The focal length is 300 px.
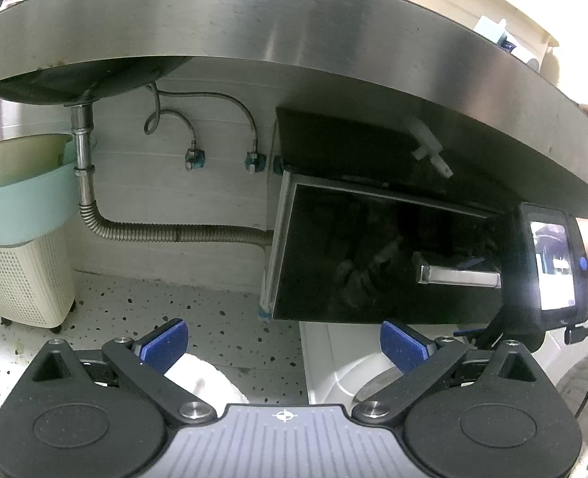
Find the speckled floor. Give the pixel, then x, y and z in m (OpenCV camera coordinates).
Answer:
[205,304], at (-0.280, 0.205, 0.913)

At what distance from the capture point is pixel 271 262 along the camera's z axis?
37.8cm

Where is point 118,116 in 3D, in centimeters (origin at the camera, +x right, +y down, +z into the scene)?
(-44.1, -31.8, 63.2)

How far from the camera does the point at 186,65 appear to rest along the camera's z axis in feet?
1.961

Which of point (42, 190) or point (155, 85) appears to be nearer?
point (42, 190)

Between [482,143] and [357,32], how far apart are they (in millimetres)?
574

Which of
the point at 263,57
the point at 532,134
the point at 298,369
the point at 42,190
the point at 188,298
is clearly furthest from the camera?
the point at 188,298

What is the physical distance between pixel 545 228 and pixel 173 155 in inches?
30.15

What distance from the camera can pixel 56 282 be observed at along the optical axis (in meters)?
0.615

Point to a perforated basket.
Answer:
(29, 284)

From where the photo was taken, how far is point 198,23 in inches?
6.48

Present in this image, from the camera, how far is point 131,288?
0.903 metres

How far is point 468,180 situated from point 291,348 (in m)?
0.647

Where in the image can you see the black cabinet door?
(368, 251)

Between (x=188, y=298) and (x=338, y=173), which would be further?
(x=188, y=298)

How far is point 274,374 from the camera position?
750mm

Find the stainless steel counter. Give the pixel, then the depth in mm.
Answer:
(286, 35), 176 mm

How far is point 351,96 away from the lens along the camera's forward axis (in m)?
0.680

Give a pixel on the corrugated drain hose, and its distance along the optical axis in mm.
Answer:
[172, 233], 601 mm

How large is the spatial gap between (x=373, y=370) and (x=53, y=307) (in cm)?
80.4

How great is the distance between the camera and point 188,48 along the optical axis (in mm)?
175

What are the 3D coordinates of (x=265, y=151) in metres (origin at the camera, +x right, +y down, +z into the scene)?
(-0.070, -0.223, 0.746)

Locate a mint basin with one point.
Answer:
(17, 206)
